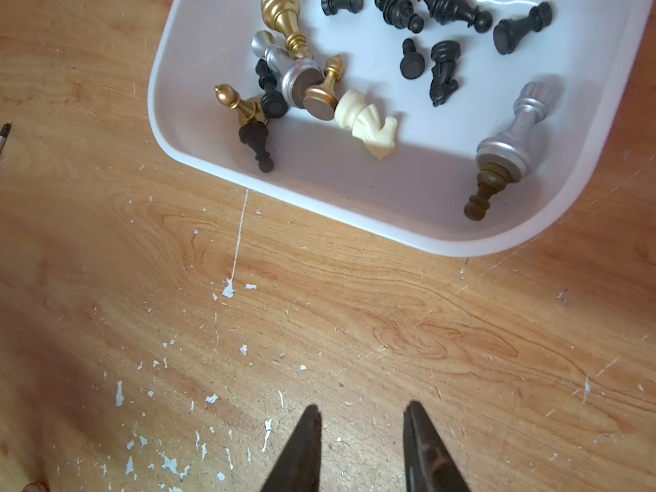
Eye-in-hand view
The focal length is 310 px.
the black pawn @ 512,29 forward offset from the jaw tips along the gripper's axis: 142 millimeters.
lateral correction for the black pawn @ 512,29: Right.
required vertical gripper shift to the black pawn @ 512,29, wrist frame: Up: 111 millimeters.
